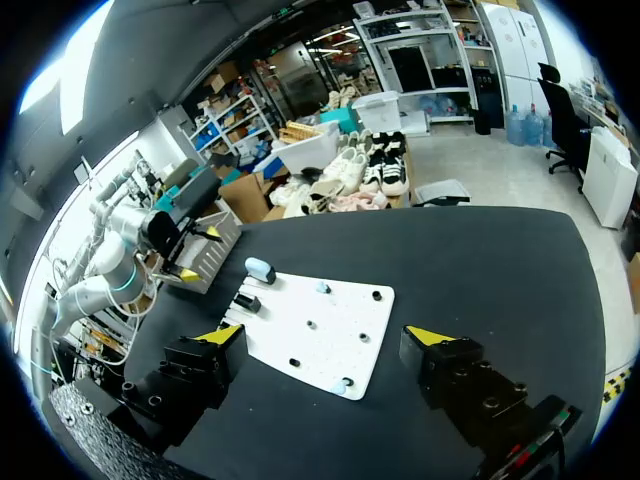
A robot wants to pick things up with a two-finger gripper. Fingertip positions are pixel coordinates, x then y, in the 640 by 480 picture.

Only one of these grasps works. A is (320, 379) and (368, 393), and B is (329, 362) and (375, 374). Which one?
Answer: A

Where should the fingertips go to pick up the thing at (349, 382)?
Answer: [[337, 402], [348, 370]]

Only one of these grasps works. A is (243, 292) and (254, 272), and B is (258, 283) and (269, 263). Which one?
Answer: B

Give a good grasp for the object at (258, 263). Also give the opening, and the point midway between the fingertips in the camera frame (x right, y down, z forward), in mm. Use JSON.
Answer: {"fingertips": [[255, 287], [271, 259]], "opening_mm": 63, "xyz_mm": [-111, 40, 372]}

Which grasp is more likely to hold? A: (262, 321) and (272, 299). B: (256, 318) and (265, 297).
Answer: B

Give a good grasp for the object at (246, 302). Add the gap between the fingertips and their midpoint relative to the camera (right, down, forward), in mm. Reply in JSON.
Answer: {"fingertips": [[244, 321], [259, 291]], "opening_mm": 63, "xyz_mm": [-131, 99, 356]}

